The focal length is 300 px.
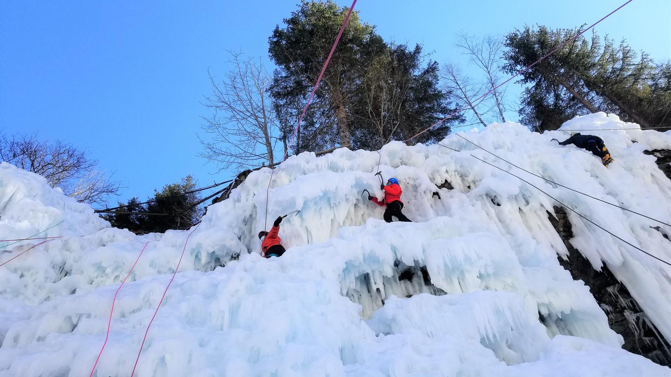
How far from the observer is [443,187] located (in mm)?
5992

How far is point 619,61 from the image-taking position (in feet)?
44.1

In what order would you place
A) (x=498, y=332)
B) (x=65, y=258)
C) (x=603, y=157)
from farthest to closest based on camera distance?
(x=603, y=157) > (x=65, y=258) > (x=498, y=332)

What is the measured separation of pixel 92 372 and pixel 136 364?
0.33 m

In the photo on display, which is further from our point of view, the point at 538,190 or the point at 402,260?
the point at 538,190

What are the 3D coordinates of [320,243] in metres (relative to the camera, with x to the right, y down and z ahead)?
(-0.21, 0.77, 4.24)

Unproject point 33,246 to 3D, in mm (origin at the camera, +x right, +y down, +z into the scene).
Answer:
(-4755, 909, 4773)

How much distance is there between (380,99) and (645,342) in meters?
10.4

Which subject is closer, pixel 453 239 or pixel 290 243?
pixel 453 239

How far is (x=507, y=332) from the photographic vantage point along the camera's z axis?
10.2 feet

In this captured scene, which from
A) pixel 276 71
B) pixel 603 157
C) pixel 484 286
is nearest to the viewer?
pixel 484 286

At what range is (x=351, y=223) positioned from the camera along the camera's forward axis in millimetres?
5371

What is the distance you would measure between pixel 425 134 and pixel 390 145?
7.79 metres

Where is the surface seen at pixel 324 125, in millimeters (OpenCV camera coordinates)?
(-471, -2684, 12992)

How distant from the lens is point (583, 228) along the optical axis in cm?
478

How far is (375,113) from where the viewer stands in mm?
12461

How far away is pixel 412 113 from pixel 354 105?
302cm

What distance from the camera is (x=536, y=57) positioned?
1476cm

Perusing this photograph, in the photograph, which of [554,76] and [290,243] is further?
[554,76]

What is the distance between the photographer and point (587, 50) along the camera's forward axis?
538 inches

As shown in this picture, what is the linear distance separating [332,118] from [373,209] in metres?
8.03

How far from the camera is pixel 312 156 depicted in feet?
22.2

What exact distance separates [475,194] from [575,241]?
161cm
